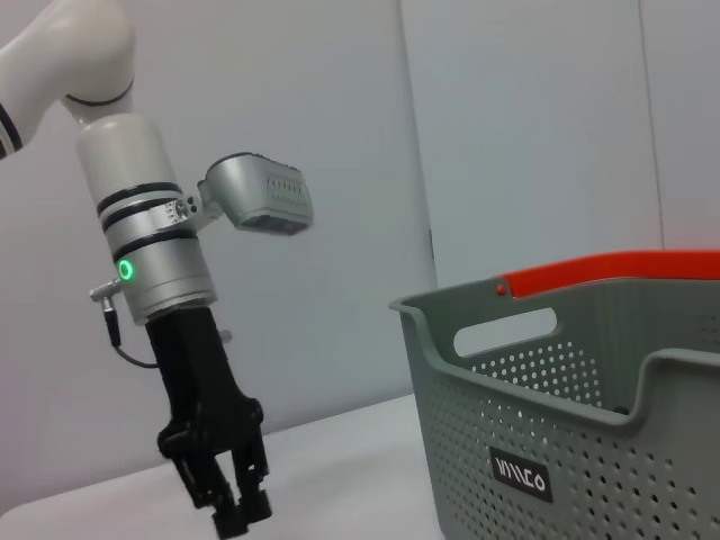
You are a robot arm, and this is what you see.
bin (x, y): column 563, row 417
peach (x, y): peach not visible
